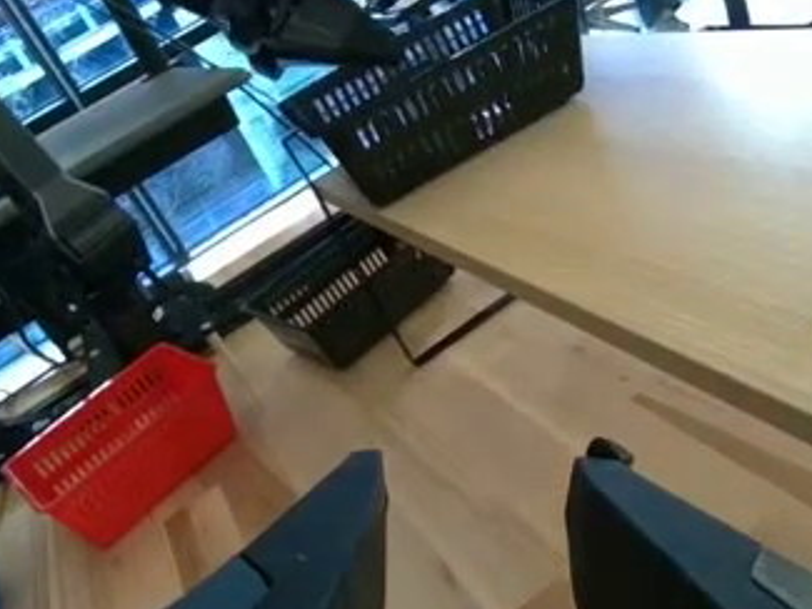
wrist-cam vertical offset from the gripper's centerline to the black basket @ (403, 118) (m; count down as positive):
-0.02
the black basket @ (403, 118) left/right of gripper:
left
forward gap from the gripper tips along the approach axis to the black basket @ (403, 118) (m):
0.34
